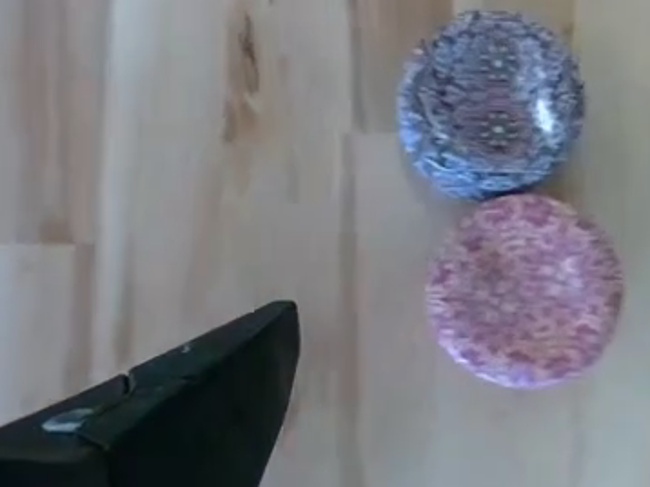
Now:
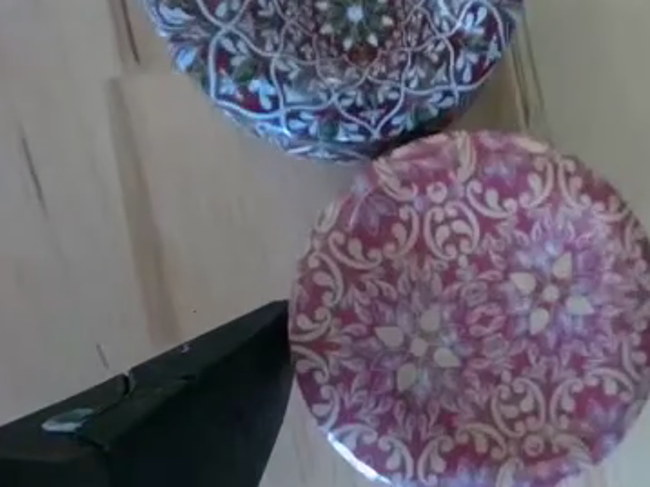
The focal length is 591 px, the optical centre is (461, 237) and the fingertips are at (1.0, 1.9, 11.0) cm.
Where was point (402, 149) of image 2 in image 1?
[493, 201]
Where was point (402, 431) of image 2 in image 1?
[485, 342]
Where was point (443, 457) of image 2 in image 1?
[506, 355]
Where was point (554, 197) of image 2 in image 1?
[562, 227]
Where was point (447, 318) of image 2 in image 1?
[510, 287]
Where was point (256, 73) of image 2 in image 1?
[447, 149]
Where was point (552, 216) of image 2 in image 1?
[563, 237]
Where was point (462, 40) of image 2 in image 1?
[546, 150]
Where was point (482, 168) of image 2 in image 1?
[525, 212]
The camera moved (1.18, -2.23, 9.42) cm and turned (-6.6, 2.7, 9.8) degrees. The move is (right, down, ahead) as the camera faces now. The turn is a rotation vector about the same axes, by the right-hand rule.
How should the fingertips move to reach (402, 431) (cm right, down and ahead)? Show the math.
In image 1: (485, 342)
Lens distortion: small
Corrected for the turn = (485, 342) rotated by (6.6, -2.7, -9.8) degrees = (469, 270)
Parallax in y = 270 − 431 = -161 px
Pixels from centre = 270 − 237 = 33 px
Depth = (focal length × move down − pixels from centre × move ahead) / parallax = (591 × (-2.23) − 33 × 9.42) / (-161) = (-1317.93 − 310.86) / (-161) = -1628.79 / (-161) = 10.1 cm
Right of the camera = (x − centre x) × depth / focal length = (402 − 461) × 10.1 / 591 = -1.0 cm
Down from the camera = (y − centre y) × depth / focal length = (431 − 237) × 10.1 / 591 = 3.3 cm
From the fingertips = (right, down, depth) − fingertips = (-1.0, 3.3, 10.1) − (1.0, 1.9, 11.0) = (-2.0, 1.4, -0.9) cm
Is that point where the fingertips would close? maybe
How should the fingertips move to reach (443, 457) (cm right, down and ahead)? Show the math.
In image 1: (506, 355)
Lens distortion: small
Corrected for the turn = (506, 355) rotated by (6.6, -2.7, -9.8) degrees = (491, 279)
Parallax in y = 279 − 457 = -178 px
Pixels from centre = 279 − 237 = 42 px
Depth = (focal length × move down − pixels from centre × move ahead) / parallax = (591 × (-2.23) − 42 × 9.42) / (-178) = (-1317.93 − 395.64) / (-178) = -1713.57 / (-178) = 9.6 cm
Right of the camera = (x − centre x) × depth / focal length = (443 − 461) × 9.6 / 591 = -0.3 cm
Down from the camera = (y − centre y) × depth / focal length = (457 − 237) × 9.6 / 591 = 3.6 cm
From the fingertips = (right, down, depth) − fingertips = (-0.3, 3.6, 9.6) − (1.0, 1.9, 11.0) = (-1.3, 1.7, -1.4) cm
Is that point where the fingertips would close? maybe
